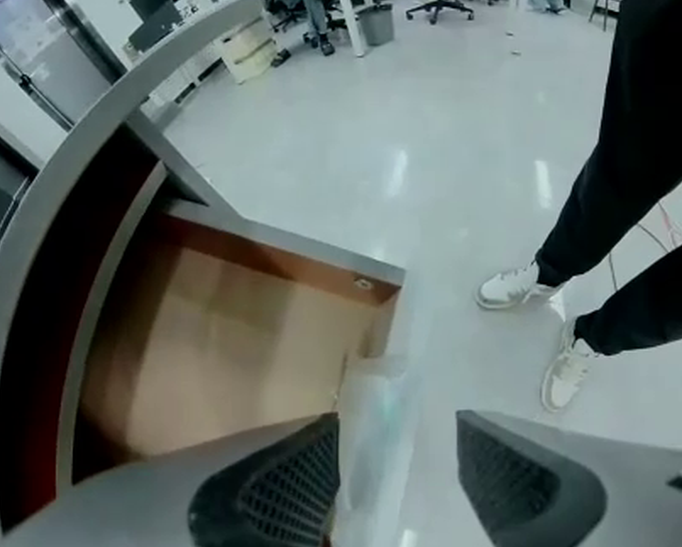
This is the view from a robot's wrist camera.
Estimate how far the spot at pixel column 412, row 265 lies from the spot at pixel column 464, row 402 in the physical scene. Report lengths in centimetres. Around 46.5 centimeters
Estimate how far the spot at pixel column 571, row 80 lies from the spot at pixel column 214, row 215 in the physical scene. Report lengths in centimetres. Around 204.0 centimeters
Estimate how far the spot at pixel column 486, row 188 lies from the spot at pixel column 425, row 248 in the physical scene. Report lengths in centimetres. Around 35.3 centimeters
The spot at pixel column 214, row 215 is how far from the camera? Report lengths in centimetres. Around 14.8 centimeters
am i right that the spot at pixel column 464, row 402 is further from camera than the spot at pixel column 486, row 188 No
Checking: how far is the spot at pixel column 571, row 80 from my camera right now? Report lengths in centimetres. Around 96.4 centimeters
